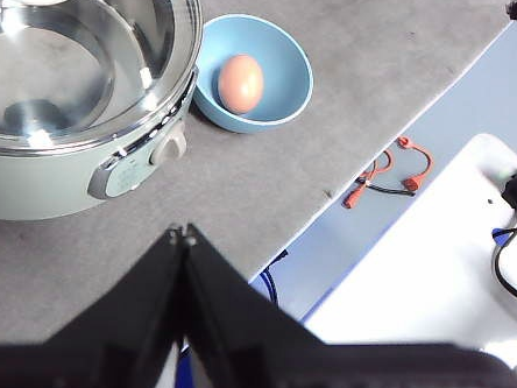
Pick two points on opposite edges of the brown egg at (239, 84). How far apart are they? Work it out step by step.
Actual size ≈ 4.3 cm
Endpoints: (218, 84), (263, 84)
Size in the image = 263 − 218 = 45 px
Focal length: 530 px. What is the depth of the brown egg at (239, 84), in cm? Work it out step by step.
Distance = focal length × actual size ÷ size in the image = 530 × 4.3 ÷ 45 = 50.6 cm
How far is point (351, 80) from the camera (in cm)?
57.1
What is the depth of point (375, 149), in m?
0.537
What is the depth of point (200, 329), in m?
0.095
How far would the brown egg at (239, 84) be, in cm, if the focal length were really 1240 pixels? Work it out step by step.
Distance = focal length × actual size ÷ size in the image = 1240 × 4.3 ÷ 45 = 118.5 cm
